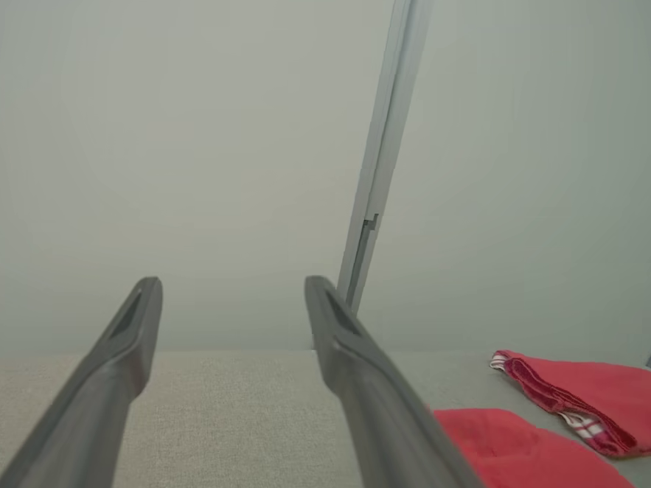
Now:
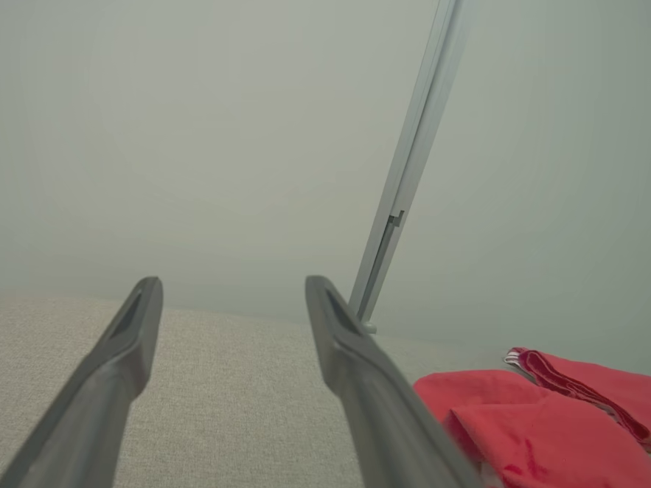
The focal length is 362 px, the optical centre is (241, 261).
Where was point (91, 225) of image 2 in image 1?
[59, 264]
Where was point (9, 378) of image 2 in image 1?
out of view
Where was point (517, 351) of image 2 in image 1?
[502, 356]
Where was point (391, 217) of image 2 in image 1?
[366, 221]
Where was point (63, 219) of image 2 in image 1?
[28, 262]
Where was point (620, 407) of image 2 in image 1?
[606, 416]
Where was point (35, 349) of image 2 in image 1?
[11, 439]
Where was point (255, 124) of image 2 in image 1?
[218, 144]
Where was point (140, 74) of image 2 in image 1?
[90, 104]
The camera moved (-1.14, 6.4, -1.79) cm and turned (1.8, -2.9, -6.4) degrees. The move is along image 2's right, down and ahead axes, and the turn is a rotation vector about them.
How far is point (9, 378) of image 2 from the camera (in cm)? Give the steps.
Same point in image 1: out of view, so can't triangulate
Depth by eye: about 30.0 cm
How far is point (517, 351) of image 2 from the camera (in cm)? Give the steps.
Same point in image 1: (502, 356)
Lens distortion: small
With the camera's turn undone = (502, 356) rotated by (-1.8, 2.9, 6.4) degrees = (520, 403)
Parallax in y = 403 - 351 = 52 px
Pixels from centre = 403 - 261 = 142 px
Depth = (focal length * move down - pixels from centre * move ahead) / parallax = (362 * 6.4 - 142 * (-1.79)) / 52 = (2316.8 - (-254.18)) / 52 = 2570.98 / 52 = 49.4 cm
